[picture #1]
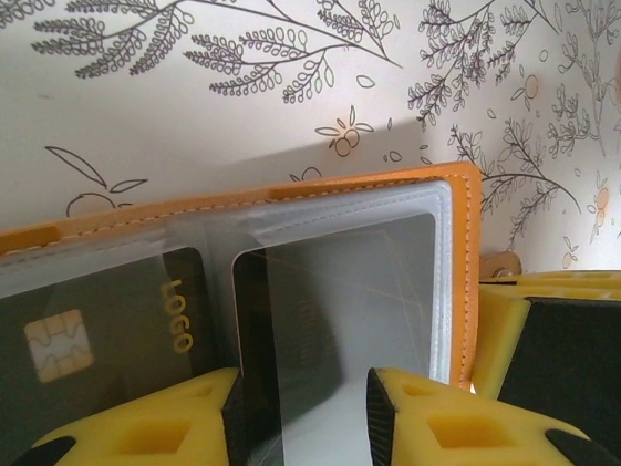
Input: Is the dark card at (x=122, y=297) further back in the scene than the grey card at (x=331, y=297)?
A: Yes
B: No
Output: B
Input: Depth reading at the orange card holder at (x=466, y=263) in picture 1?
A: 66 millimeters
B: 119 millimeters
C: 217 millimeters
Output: B
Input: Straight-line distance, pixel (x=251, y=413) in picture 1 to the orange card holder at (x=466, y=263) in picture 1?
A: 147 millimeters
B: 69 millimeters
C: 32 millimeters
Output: B
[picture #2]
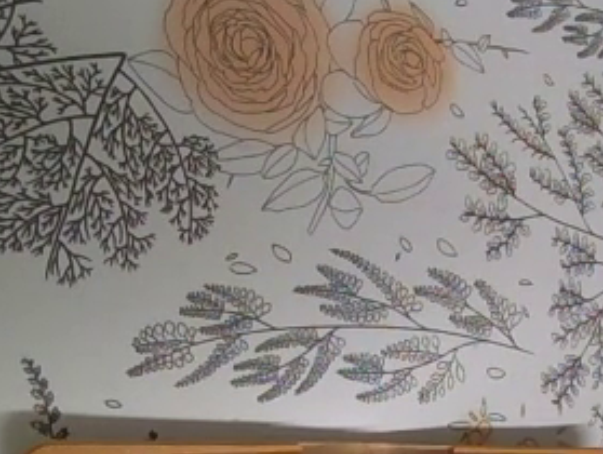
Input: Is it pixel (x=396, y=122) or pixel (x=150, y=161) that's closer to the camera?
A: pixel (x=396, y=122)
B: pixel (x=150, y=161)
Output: B
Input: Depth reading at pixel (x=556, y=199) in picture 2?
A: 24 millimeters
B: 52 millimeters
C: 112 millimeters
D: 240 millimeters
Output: D
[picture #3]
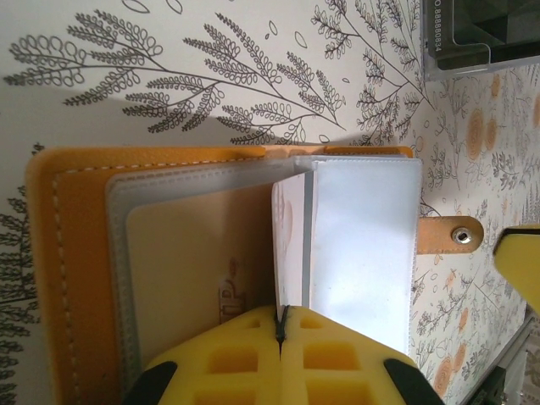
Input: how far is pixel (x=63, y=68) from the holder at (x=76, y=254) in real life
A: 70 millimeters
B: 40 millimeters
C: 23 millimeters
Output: B
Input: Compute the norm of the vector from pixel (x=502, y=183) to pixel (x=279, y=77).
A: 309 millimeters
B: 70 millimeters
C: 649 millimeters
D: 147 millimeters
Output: A
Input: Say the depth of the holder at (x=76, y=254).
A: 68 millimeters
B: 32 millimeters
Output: A
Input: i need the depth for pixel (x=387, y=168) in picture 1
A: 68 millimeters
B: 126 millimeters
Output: B
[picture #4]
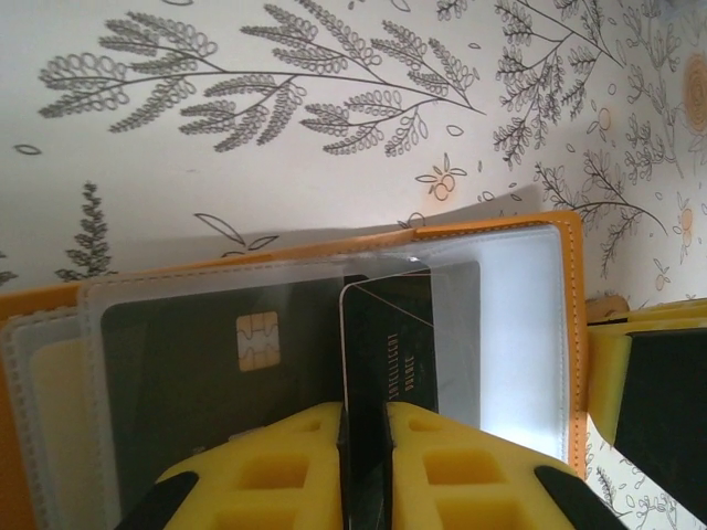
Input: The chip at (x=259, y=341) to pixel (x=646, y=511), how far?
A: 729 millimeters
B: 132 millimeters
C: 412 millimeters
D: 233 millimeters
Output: D
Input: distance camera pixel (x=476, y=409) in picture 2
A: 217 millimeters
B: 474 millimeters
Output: A
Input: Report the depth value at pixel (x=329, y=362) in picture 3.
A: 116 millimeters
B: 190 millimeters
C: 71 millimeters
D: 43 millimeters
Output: C
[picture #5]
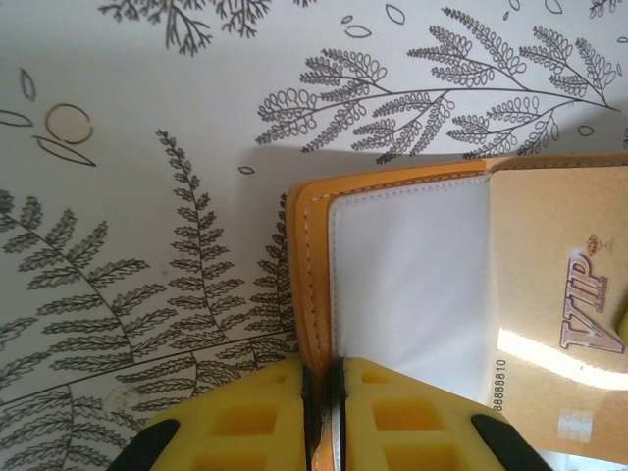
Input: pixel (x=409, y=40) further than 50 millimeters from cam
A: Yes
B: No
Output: A
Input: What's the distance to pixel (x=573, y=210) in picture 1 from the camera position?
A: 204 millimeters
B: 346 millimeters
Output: A
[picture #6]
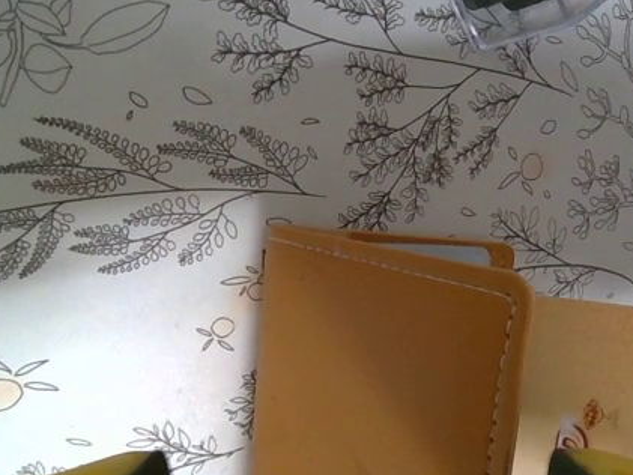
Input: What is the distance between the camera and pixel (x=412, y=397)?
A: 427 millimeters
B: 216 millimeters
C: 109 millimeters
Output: C
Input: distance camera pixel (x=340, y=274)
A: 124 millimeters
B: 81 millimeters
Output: A
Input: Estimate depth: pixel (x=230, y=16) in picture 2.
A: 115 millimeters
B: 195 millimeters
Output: B
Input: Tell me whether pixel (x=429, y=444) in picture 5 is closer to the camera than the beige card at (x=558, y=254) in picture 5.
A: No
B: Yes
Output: B
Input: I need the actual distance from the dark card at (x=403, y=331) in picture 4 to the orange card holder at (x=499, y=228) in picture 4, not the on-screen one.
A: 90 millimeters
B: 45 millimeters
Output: B
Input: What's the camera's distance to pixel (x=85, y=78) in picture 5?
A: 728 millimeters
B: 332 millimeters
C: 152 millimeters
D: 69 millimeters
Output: D
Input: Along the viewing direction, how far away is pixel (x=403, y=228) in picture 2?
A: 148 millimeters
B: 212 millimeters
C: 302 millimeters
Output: B
